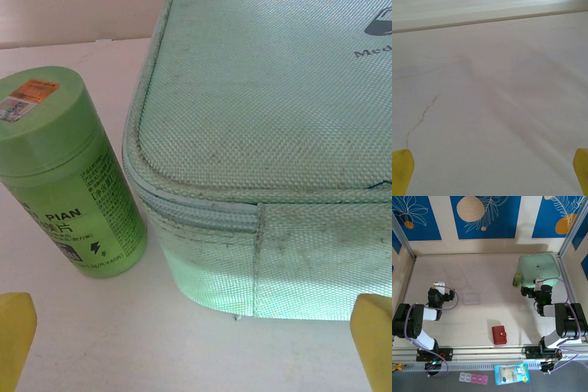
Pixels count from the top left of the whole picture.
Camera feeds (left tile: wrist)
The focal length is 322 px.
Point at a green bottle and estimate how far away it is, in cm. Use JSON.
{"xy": [60, 171], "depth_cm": 12.2}
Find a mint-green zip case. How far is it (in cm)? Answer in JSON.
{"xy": [296, 163], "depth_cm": 10.3}
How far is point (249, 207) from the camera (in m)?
0.098
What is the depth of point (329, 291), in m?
0.127
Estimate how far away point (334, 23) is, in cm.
15.8
